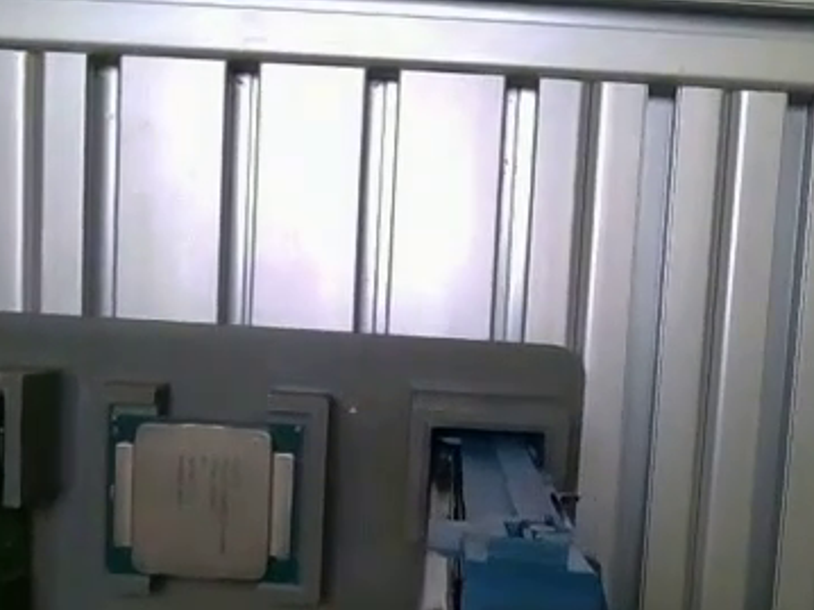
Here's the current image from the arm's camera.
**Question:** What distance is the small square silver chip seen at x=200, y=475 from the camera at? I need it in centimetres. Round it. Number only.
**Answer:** 24

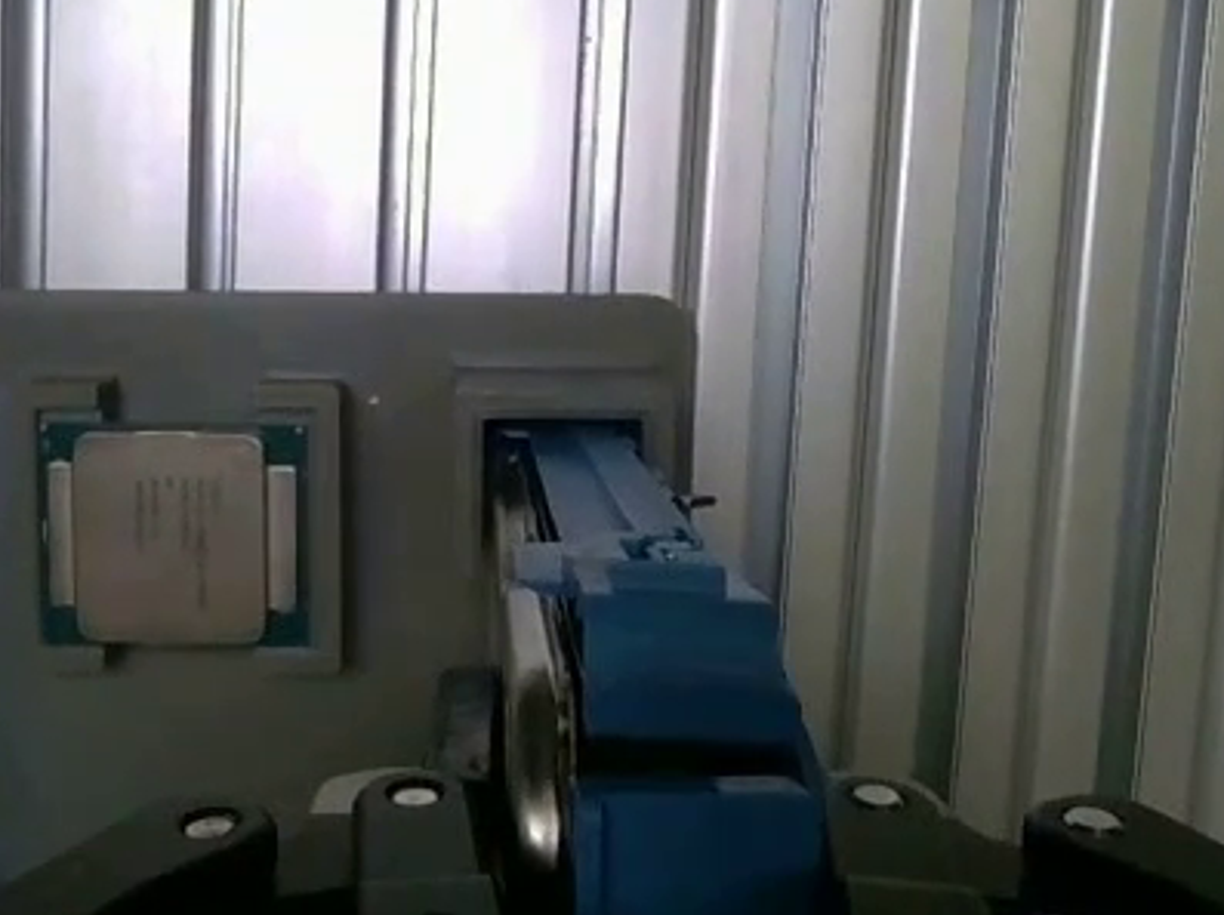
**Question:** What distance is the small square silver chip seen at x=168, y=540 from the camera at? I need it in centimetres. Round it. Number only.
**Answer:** 23

